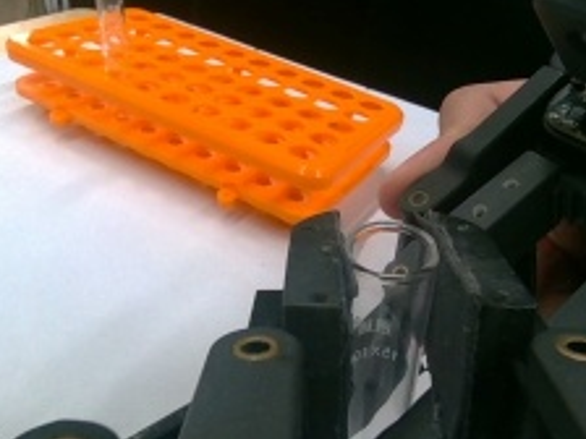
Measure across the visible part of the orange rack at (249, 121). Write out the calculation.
Actual size ~ 24.7 cm
Edge pixels: (8, 41), (366, 174)
Size in pixels = sqrt((366 - 8)**2 + (174 - 41)**2) = 382 px
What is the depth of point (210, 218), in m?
0.330
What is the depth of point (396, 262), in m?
0.108
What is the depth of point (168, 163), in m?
0.344
